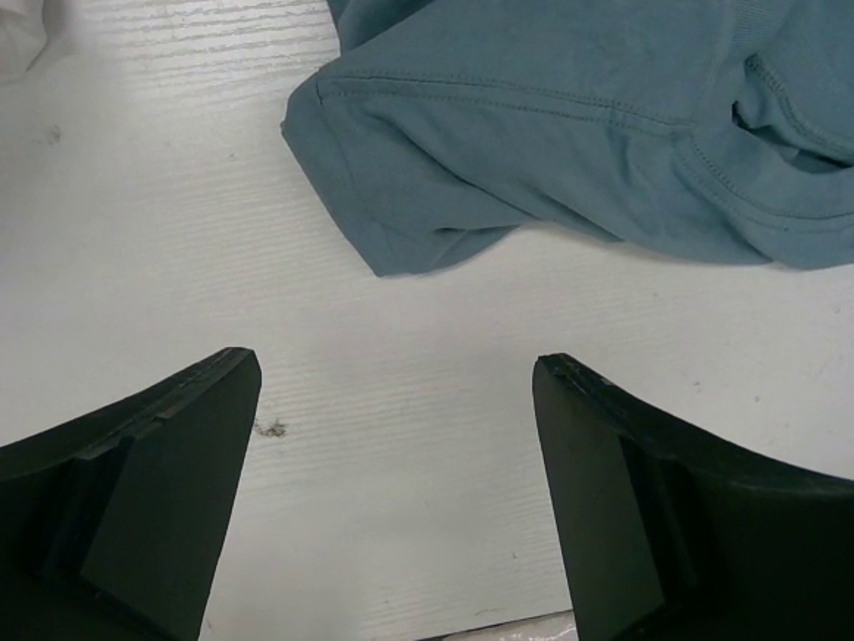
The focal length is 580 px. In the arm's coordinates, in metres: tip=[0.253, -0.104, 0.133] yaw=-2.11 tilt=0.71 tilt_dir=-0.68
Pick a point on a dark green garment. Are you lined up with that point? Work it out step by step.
Dark green garment: at (673, 96)
Spot straight below the gripper: (373, 285)
Error right in the picture ≈ 0.114 m
Error up in the picture ≈ 0.080 m
Picture right, in the arm's axes = (cos(yaw), sin(yaw)) = (cos(-2.11), sin(-2.11)) = (-0.513, -0.858)
Picture up, in the arm's axes = (-sin(yaw), cos(yaw)) = (0.858, -0.513)
Move = error right × picture right + error up × picture up = 0.114 × (-0.513, -0.858) + 0.080 × (0.858, -0.513) = (0.010, -0.139) m
Target = tip + move = (0.253, -0.104) + (0.010, -0.139) = (0.263, -0.243) m
Length of the move = √(0.010² + (-0.139)²) = 0.139 m
Lined up (within 0.02 m)? 0.139 ≥ 0.02, so no
